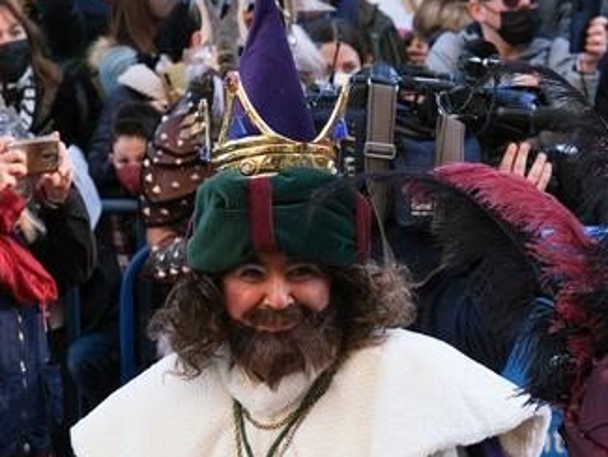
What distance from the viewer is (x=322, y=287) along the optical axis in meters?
4.59

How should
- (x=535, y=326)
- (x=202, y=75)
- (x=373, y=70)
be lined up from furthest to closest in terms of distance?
(x=202, y=75) > (x=373, y=70) > (x=535, y=326)

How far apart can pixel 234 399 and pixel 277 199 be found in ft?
1.37

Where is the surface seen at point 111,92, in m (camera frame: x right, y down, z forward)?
(-0.74, -0.52, 9.26)

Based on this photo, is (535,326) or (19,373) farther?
(19,373)

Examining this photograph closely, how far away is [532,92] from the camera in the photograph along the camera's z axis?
6472 millimetres

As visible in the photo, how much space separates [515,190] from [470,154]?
231 cm

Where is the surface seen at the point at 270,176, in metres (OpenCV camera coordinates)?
(-0.06, -0.10, 4.55)

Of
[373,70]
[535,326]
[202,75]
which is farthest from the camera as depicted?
[202,75]

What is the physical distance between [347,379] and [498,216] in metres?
0.44

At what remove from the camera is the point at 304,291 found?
15.0 ft

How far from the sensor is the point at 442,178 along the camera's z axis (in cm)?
457

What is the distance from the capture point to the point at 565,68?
9260mm

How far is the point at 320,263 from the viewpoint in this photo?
4.57 m

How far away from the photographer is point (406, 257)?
20.9ft

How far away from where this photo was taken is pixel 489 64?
6.36m

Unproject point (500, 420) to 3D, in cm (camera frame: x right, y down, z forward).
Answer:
(36, 35, 450)

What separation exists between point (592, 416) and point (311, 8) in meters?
5.39

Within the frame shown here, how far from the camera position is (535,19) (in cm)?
914

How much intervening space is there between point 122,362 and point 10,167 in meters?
1.57

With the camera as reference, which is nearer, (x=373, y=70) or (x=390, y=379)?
(x=390, y=379)

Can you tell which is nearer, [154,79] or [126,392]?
[126,392]

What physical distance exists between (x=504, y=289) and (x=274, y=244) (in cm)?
43
